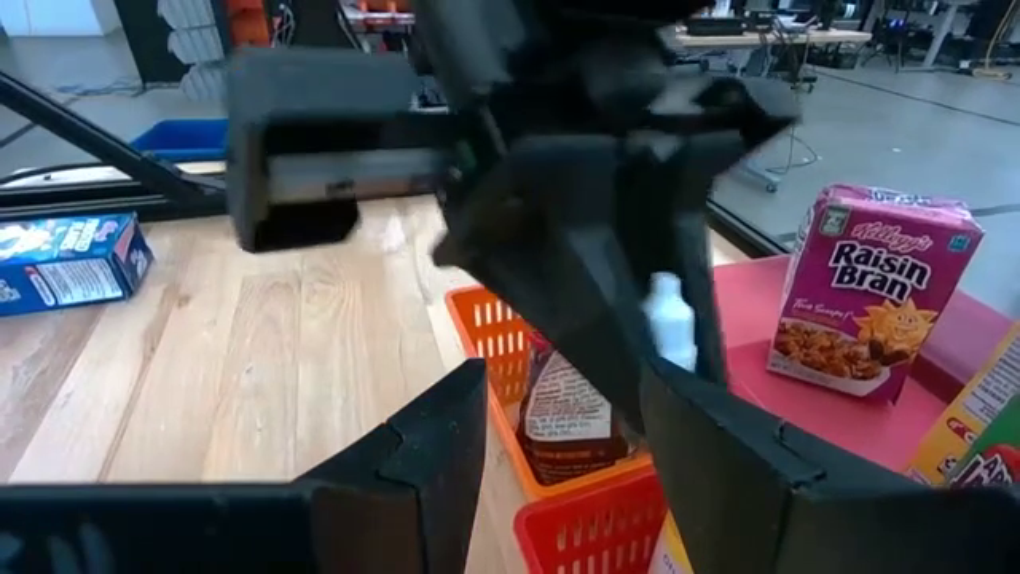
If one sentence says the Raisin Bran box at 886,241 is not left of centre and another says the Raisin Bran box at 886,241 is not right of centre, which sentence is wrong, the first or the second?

the second

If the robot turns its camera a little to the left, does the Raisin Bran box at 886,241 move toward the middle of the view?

no

